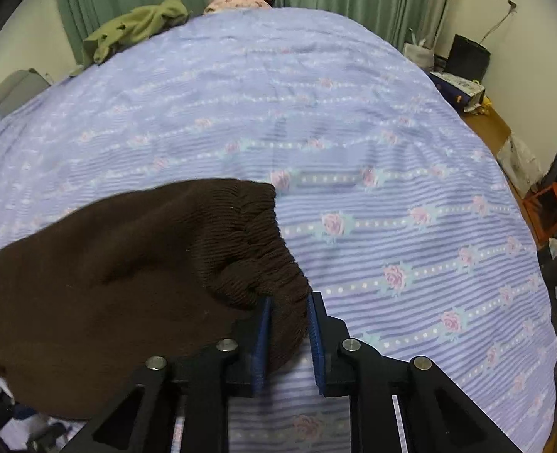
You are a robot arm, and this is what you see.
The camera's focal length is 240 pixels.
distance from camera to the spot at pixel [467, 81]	109 centimetres
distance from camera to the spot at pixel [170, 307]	14 centimetres
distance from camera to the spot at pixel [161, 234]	14 centimetres
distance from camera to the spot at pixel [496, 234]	17 centimetres
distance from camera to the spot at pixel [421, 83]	34 centimetres
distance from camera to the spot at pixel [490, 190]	20 centimetres
